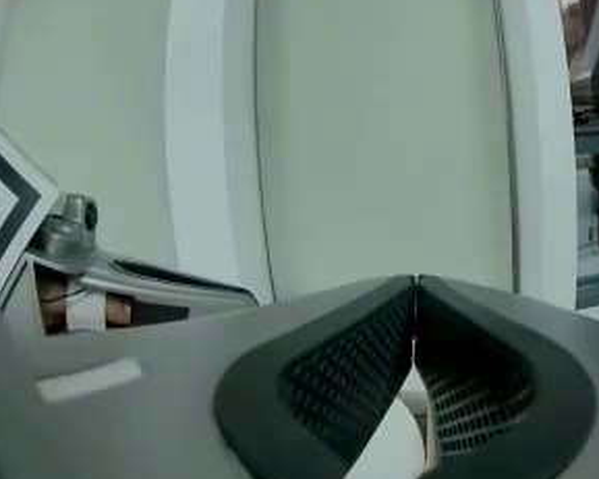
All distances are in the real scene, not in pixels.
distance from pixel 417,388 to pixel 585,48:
143.4cm
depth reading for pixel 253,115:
97.7cm
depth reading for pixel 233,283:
98.6cm
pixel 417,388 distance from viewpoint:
89.2cm
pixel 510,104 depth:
67.8cm
